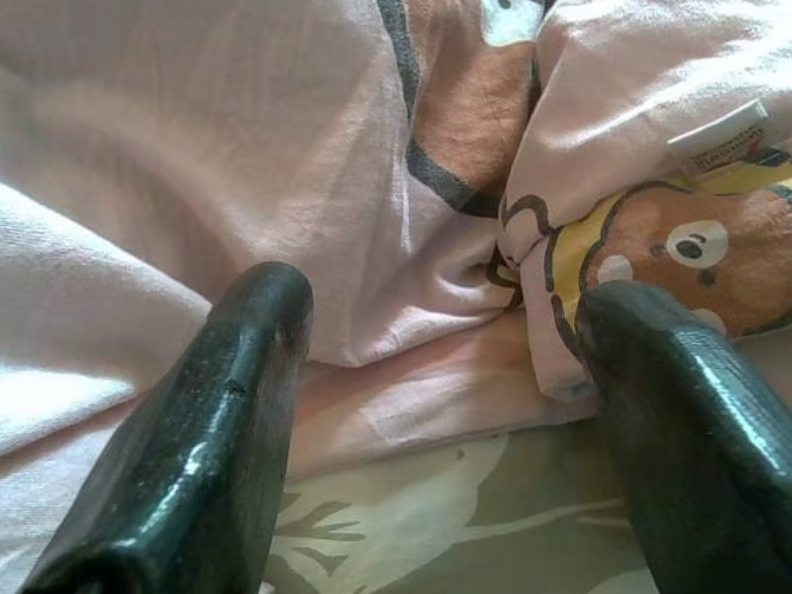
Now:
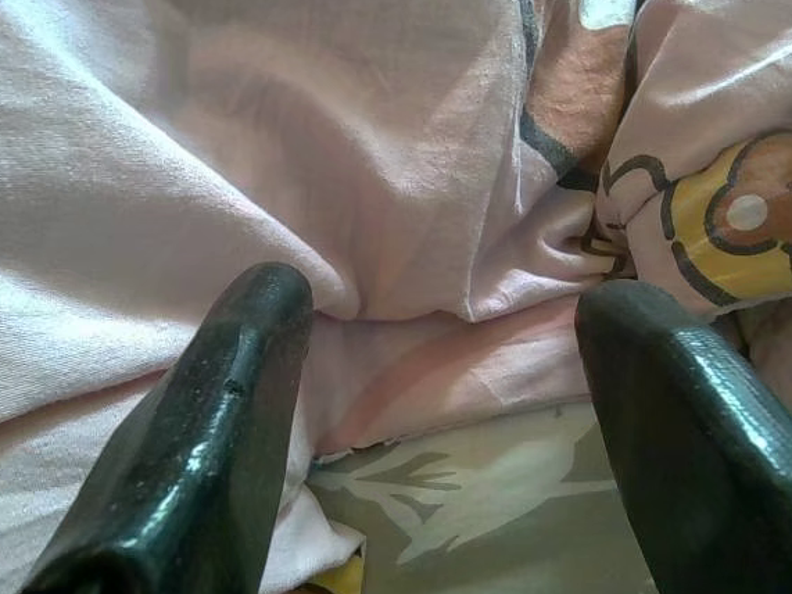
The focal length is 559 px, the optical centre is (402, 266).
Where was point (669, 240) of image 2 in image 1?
[549, 292]
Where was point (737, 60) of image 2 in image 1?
[617, 101]
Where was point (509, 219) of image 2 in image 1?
[396, 260]
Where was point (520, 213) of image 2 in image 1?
[410, 251]
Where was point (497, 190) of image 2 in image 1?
[376, 237]
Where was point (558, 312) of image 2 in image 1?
[452, 349]
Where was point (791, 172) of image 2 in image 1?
[655, 235]
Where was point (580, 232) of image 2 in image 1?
[485, 259]
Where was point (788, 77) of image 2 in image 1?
[656, 131]
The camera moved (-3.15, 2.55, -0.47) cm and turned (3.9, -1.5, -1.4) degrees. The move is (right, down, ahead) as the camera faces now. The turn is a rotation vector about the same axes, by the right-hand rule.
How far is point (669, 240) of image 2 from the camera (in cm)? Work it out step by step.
In image 1: (549, 292)
Lens distortion: small
Corrected for the turn = (549, 292) rotated by (-3.9, 1.5, 1.4) degrees = (565, 334)
Shift in x = 565 - 669 = -104 px
Pixels from centre = 565 - 402 = 163 px
Depth = (focal length · move right - pixels from centre · move ahead) / shift = (559 · (-3.15) - 163 · (-0.47)) / (-104) = (-1760.85 - (-76.61)) / (-104) = -1684.24 / (-104) = 16.2 cm
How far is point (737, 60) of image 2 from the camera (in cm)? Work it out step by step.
In image 1: (617, 101)
Lens distortion: small
Corrected for the turn = (617, 101) rotated by (-3.9, 1.5, 1.4) degrees = (634, 146)
Shift in x = 634 - 737 = -103 px
Pixels from centre = 634 - 402 = 232 px
Depth = (focal length · move right - pixels from centre · move ahead) / shift = (559 · (-3.15) - 232 · (-0.47)) / (-103) = (-1760.85 - (-109.04)) / (-103) = -1651.81 / (-103) = 16.0 cm
